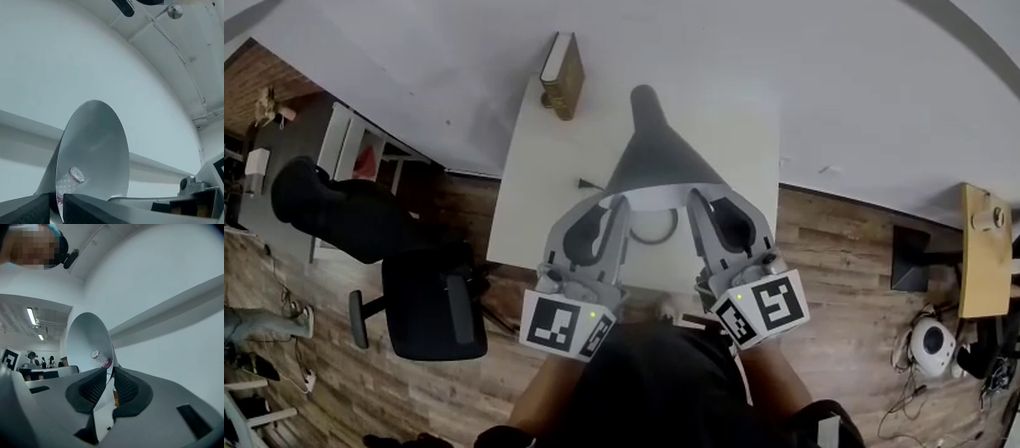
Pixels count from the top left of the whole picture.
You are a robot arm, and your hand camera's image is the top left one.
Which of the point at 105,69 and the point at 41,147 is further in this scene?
the point at 105,69

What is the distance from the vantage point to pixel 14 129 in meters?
0.455

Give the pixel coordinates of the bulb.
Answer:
(75, 175)

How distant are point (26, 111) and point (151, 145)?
94.9 cm

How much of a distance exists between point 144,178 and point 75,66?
1.097 m

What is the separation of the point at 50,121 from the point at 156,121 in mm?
1124

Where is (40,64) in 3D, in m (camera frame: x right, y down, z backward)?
(-0.321, -0.248, -0.533)

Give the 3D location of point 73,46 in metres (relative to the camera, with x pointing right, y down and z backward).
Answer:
(-0.224, -0.455, -0.812)

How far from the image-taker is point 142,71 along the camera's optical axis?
1685mm

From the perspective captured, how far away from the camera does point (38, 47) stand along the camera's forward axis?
572 millimetres

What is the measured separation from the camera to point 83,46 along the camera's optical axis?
0.898 metres

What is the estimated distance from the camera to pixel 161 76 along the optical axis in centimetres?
257.5

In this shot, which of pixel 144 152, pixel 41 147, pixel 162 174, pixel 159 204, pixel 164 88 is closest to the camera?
pixel 159 204

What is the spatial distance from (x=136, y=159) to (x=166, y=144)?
0.535 m

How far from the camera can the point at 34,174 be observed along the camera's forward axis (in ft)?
1.477

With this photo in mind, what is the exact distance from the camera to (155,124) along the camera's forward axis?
1302 millimetres

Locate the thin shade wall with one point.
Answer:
(97, 150)

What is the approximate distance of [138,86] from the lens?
132.3cm

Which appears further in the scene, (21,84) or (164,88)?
(164,88)
